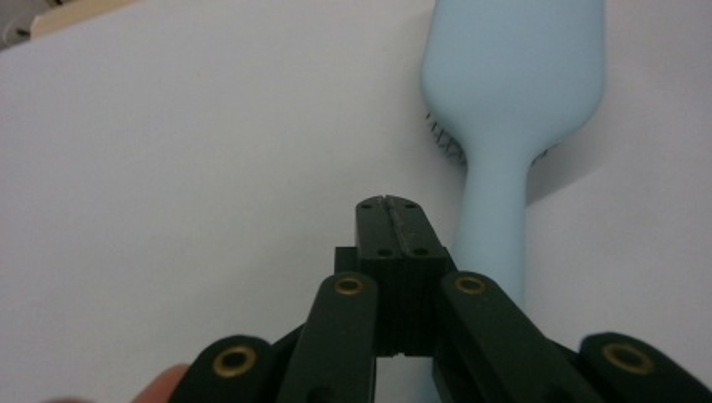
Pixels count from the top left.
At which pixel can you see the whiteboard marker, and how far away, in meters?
I can't spot any whiteboard marker.

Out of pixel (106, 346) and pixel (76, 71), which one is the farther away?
pixel (76, 71)

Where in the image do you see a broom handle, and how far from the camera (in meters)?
This image doesn't seem to have a broom handle in it.

